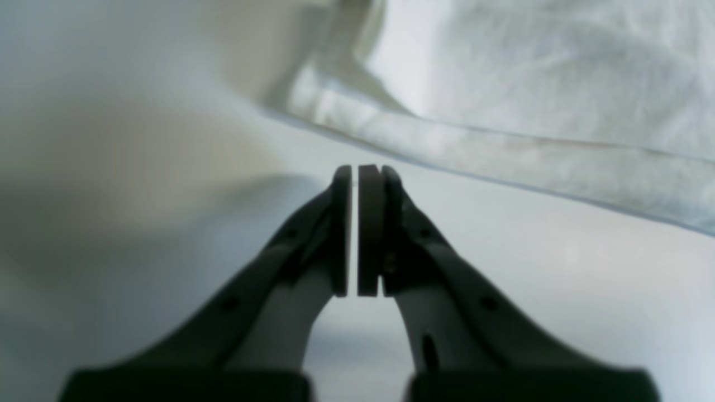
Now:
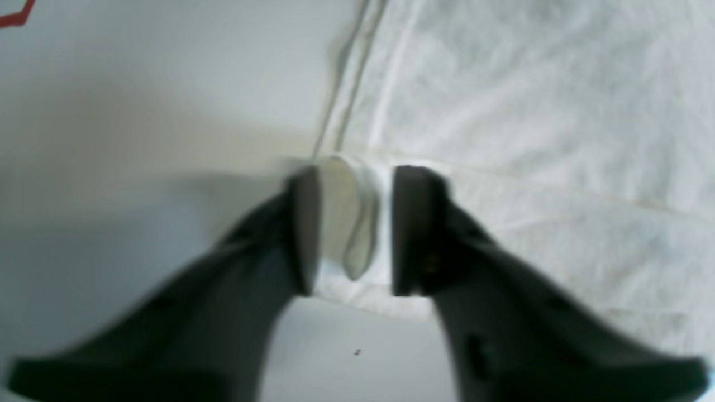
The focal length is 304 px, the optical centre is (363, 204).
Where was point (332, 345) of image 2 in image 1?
[322, 174]
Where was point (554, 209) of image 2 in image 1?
[577, 49]
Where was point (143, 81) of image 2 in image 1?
out of view
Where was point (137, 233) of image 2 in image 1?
[139, 59]
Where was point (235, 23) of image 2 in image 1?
out of view
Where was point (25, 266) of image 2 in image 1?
[36, 87]
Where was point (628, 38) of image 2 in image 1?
out of view
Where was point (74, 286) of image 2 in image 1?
[77, 106]
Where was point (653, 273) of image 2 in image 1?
[689, 125]
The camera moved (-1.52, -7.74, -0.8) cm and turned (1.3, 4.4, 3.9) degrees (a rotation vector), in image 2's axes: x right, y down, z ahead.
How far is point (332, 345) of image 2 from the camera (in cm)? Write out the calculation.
Same point in image 1: (322, 174)
Lens distortion: small
Without the rotation = (322, 174) rotated by (-1.3, -4.4, -3.9) degrees = (296, 184)
Disparity in y = 184 - 345 = -161 px
Pixels from centre = 184 - 204 = -20 px
Depth = (focal length × move down - pixels from centre × move ahead) / disparity = (304 × (-7.74) - (-20) × (-0.8)) / (-161) = (-2352.96 - 16) / (-161) = -2368.96 / (-161) = 14.7 cm
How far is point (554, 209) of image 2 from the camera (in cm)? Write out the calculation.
Same point in image 1: (577, 49)
Lens distortion: small
Without the rotation = (577, 49) rotated by (-1.3, -4.4, -3.9) degrees = (532, 52)
Disparity in y = 52 - 209 = -157 px
Pixels from centre = 52 - 204 = -152 px
Depth = (focal length × move down - pixels from centre × move ahead) / disparity = (304 × (-7.74) - (-152) × (-0.8)) / (-157) = (-2352.96 - 121.6) / (-157) = -2474.56 / (-157) = 15.8 cm
